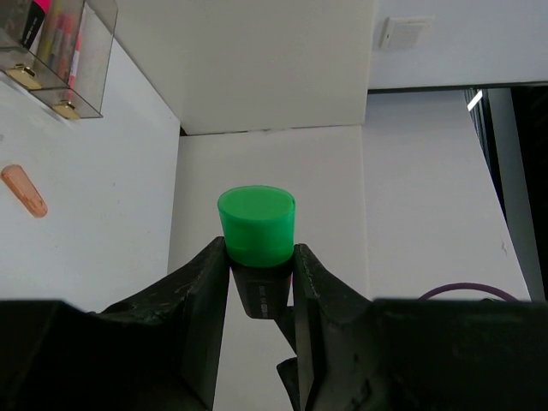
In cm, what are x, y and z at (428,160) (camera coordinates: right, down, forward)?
(43.3, -13.4, 93.7)

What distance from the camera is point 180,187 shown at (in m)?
1.047

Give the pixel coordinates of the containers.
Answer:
[60, 56]

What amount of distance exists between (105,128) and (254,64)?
13.73 inches

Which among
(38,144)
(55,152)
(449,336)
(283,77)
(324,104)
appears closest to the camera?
(449,336)

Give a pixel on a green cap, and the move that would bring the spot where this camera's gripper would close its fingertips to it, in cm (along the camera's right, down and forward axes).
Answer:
(255, 224), offset (0.0, -1.1, -4.1)

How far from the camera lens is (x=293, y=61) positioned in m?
0.745

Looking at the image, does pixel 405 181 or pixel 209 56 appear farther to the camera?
pixel 405 181

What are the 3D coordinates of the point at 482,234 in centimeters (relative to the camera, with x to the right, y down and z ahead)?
(54.0, 6.6, 86.4)

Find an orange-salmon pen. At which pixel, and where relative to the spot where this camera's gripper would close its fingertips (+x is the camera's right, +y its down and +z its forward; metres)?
[23,190], offset (-0.334, -0.041, 0.302)

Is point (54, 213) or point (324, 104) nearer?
point (54, 213)

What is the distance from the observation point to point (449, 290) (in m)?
0.821

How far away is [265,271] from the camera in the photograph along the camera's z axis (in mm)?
103

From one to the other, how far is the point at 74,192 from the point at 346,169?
692 millimetres

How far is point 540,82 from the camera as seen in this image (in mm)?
844

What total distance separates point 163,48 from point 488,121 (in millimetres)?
2990

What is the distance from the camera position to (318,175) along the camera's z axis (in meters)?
0.989

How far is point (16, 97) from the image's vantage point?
457 mm

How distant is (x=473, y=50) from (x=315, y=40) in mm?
365

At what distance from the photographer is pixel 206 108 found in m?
0.943
